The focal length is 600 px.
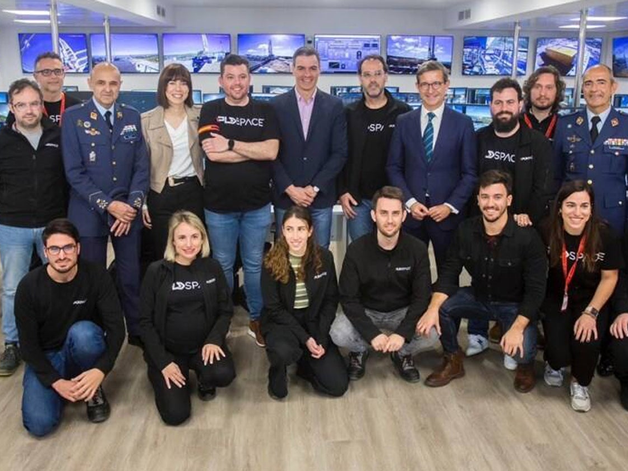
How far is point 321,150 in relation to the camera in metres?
3.35

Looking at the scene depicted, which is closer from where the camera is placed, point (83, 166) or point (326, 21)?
point (83, 166)

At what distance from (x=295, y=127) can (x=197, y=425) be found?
1631mm

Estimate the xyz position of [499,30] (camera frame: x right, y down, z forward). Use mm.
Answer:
(2962, -3267, 9603)

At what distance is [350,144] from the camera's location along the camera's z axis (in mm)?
3475

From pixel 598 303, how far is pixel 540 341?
0.66m

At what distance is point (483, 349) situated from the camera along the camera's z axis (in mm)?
3473

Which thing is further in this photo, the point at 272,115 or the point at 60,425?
the point at 272,115

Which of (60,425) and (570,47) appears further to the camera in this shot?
(570,47)

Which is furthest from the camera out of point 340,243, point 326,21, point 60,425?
point 326,21

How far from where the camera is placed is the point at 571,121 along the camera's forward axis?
3.31 m

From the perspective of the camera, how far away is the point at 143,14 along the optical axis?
7.38m

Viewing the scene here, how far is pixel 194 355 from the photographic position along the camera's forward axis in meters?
2.93

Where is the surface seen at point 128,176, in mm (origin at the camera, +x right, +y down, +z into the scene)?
(-967, -305, 3117)

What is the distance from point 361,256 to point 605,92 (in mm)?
1588

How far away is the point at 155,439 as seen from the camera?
2609 millimetres

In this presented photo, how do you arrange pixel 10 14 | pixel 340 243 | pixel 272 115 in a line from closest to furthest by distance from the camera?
pixel 272 115, pixel 340 243, pixel 10 14

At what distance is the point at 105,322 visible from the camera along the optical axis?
2.78 metres

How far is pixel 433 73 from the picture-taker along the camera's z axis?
3242mm

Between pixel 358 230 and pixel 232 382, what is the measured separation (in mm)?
1148

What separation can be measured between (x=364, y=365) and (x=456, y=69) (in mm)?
7707

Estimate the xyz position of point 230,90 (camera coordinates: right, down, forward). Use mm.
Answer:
(-439, -758, 3139)

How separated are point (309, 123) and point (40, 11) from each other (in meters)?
5.51
